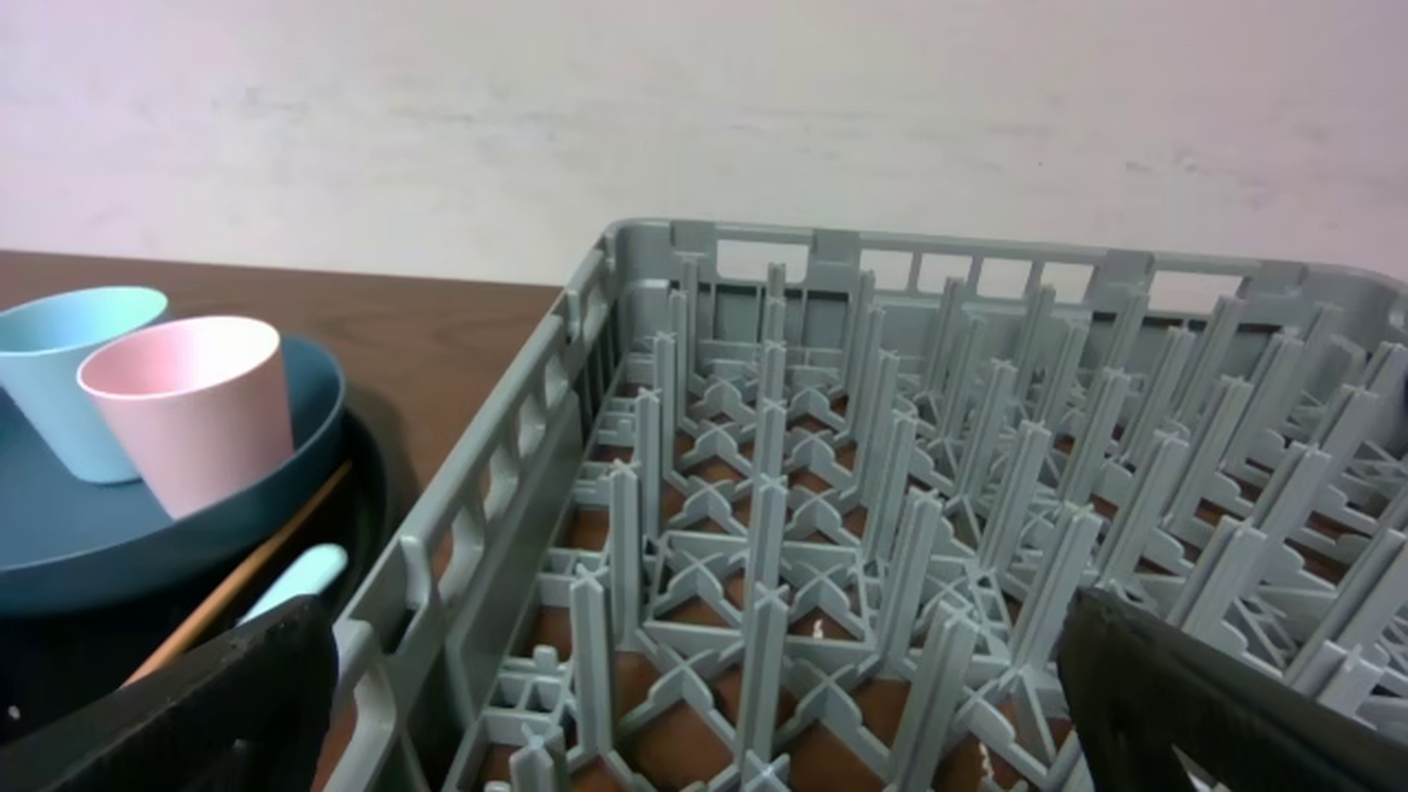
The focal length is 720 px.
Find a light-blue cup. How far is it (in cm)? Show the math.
Position in the image: (60, 326)
Endpoints: (83, 291), (83, 480)
Apparent size = 480 - 291 = 189 px
True size ≈ 9.7 cm
Distance from the camera = focal length × true size / apparent size = 720 × 9.7 / 189 = 37.0 cm
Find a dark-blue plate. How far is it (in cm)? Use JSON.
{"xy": [84, 570], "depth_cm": 26.9}
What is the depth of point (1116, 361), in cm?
43.4
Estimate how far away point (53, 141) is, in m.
0.598
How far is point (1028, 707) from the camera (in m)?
0.255
